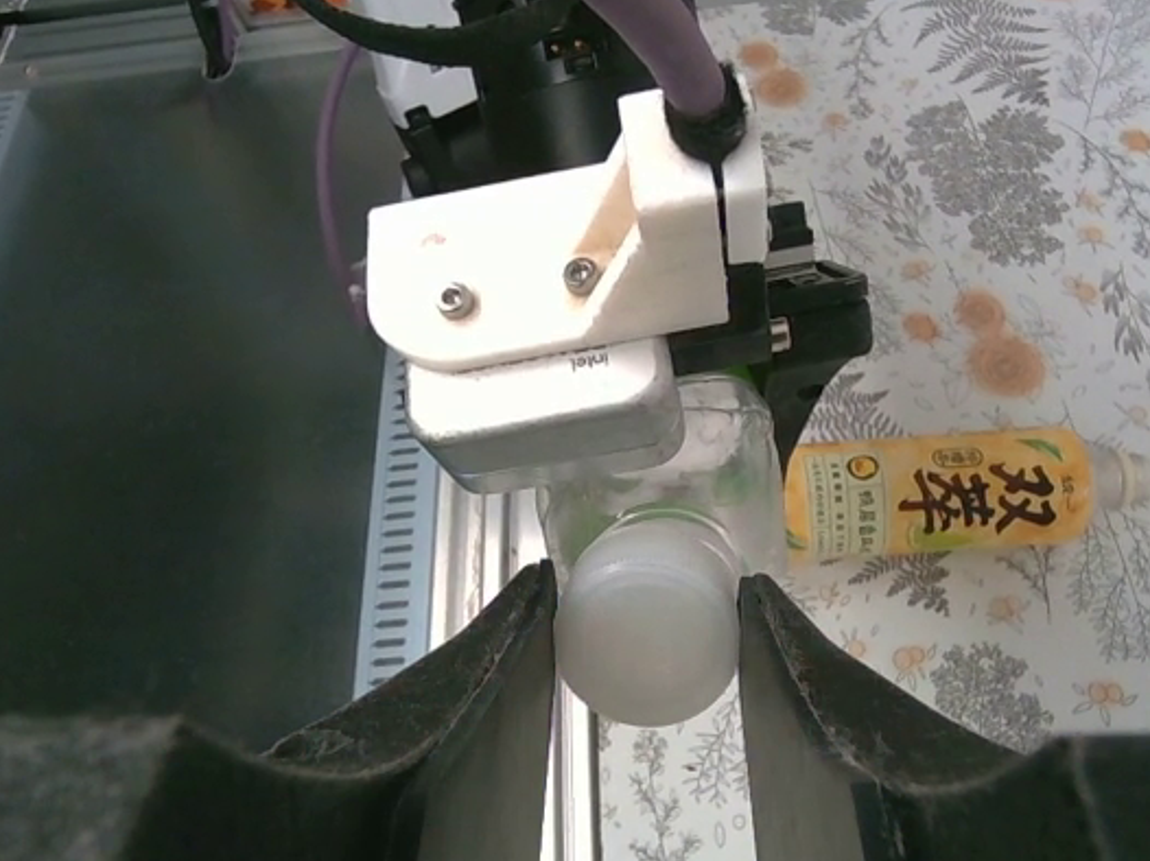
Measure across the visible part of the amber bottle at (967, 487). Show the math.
Real span ≈ 5.5 cm
Endpoints: (964, 435), (972, 544)
Span in the image = √((972 − 964)² + (544 − 435)²) = 109 px
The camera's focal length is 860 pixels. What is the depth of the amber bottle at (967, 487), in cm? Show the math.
Depth = focal length × real span / span in the image = 860 × 5.5 / 109 = 43.4 cm
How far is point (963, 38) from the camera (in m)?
0.649
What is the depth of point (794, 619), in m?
0.117
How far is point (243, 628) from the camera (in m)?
0.491
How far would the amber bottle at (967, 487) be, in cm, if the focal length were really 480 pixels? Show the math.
Depth = focal length × real span / span in the image = 480 × 5.5 / 109 = 24.2 cm
